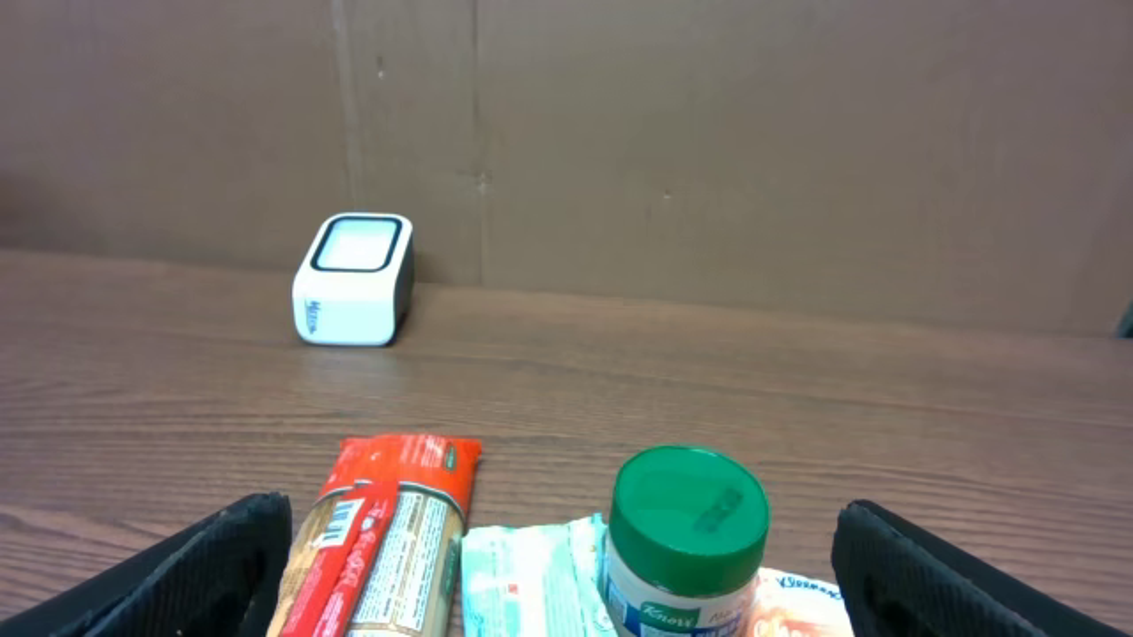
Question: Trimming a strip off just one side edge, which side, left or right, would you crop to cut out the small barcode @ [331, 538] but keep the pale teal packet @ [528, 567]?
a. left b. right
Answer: a

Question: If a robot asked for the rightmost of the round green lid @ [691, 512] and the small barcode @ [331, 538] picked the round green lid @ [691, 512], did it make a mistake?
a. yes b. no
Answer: b

